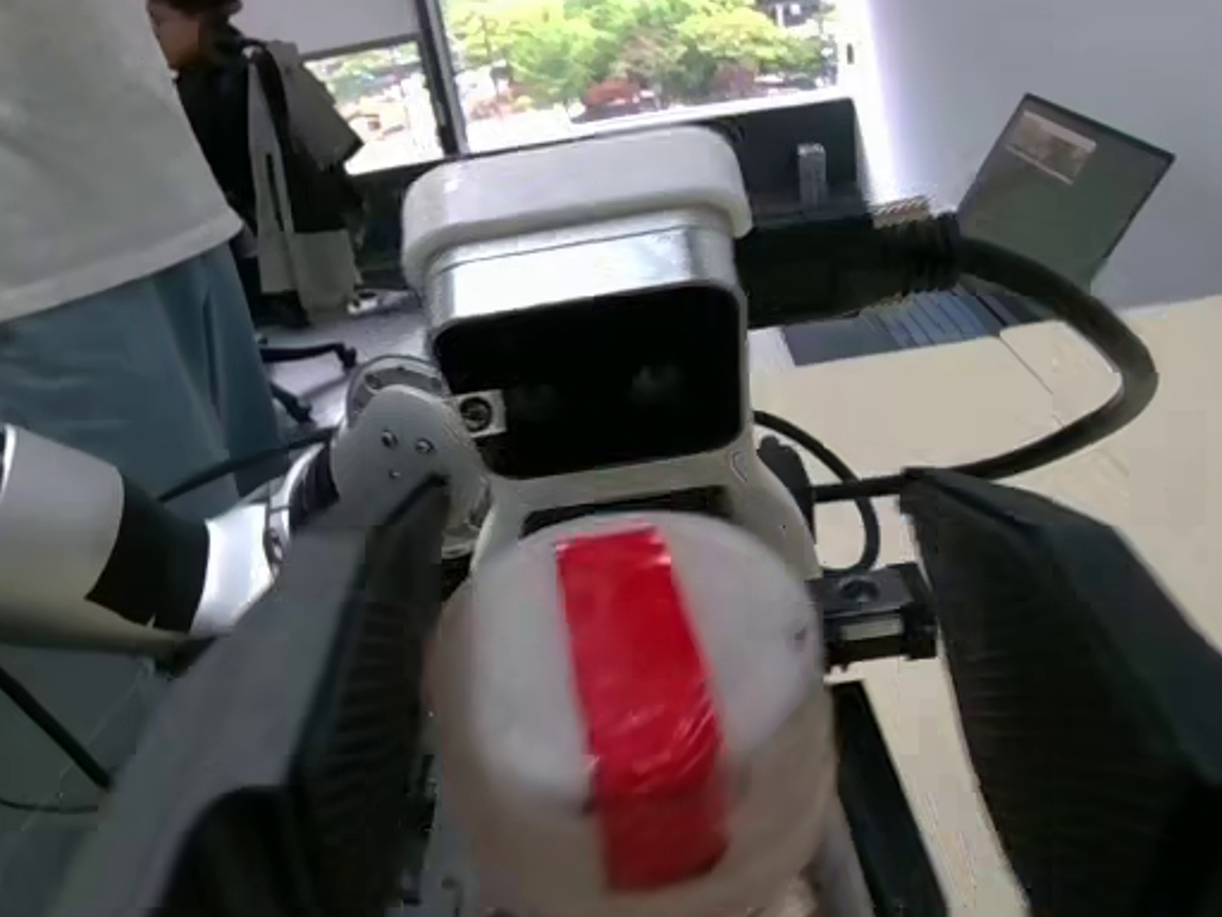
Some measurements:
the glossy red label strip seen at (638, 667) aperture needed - 1.1 centimeters
